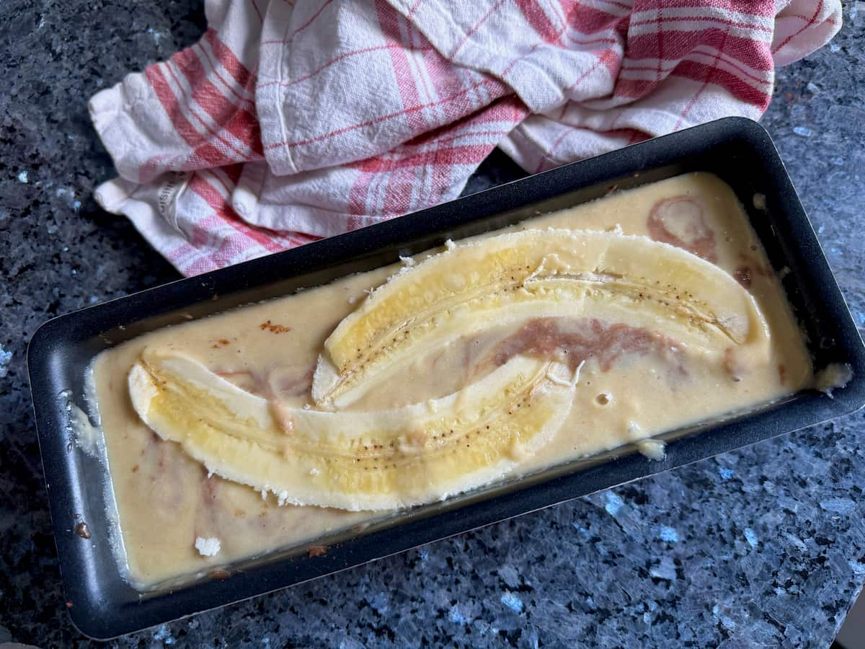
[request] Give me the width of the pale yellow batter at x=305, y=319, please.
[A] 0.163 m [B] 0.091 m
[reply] [B]
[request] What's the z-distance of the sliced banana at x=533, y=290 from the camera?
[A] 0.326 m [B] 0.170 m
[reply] [A]
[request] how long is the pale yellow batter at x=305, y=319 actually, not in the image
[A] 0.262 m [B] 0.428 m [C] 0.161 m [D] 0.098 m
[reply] [A]
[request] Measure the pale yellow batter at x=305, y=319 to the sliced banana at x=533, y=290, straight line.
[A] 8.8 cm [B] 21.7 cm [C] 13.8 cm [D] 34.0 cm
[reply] [A]
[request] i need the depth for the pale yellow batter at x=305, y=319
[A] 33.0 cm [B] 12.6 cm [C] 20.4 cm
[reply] [A]
